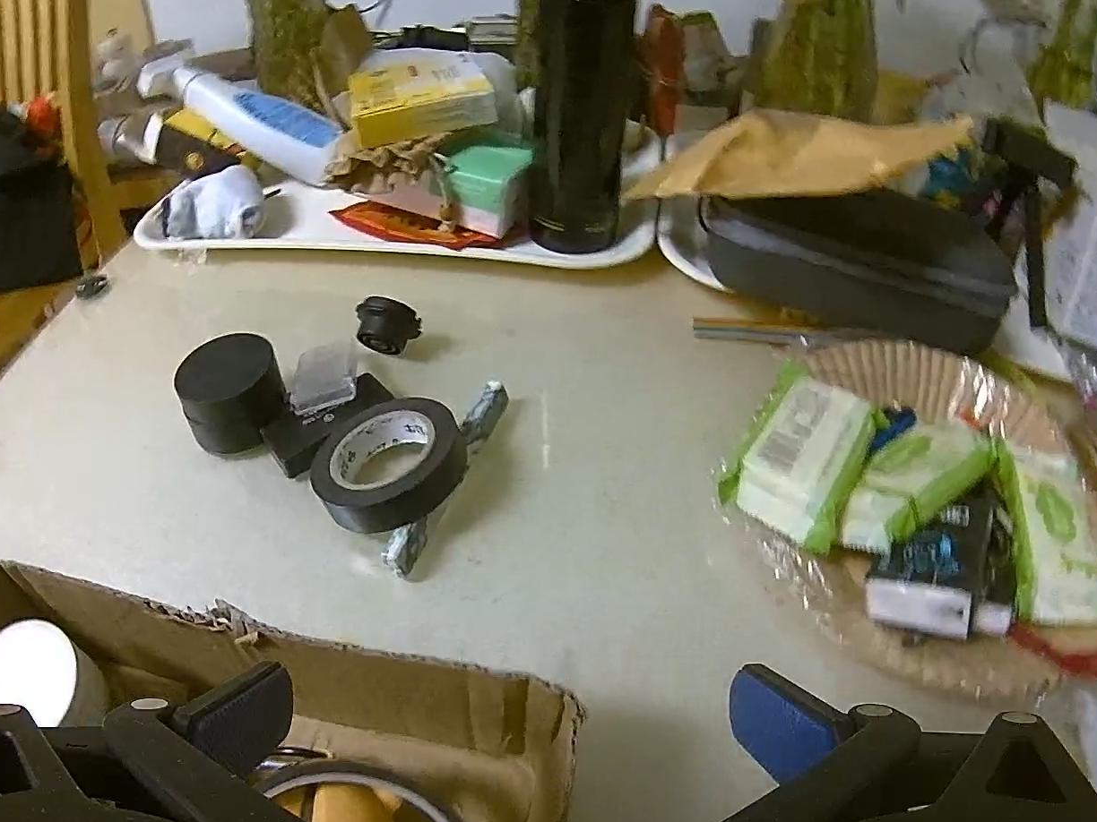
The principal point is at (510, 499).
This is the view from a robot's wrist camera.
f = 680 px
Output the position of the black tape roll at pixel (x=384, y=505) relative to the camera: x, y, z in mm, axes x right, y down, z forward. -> (-54, -1, 281)
